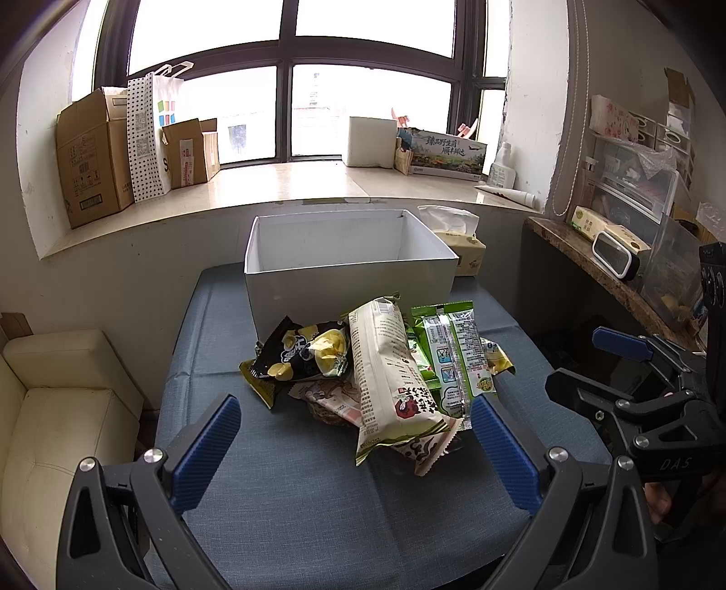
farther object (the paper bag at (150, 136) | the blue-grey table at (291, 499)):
paper bag
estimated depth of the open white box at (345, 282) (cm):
34.7
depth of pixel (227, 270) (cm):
54.1
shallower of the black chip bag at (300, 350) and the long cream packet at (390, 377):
long cream packet
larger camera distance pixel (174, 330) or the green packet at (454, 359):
pixel (174, 330)
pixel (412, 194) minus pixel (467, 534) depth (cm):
39.9
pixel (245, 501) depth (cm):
21.5
